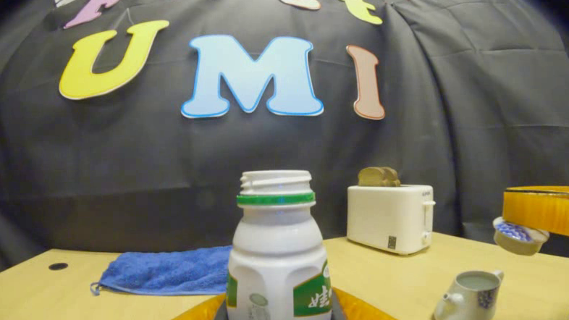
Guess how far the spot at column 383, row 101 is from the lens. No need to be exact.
roughly 32 in

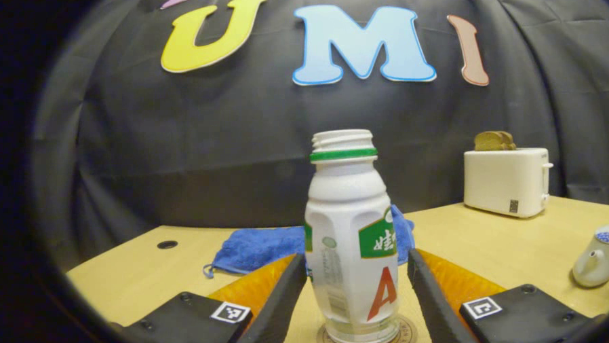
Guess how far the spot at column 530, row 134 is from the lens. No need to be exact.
roughly 18 in

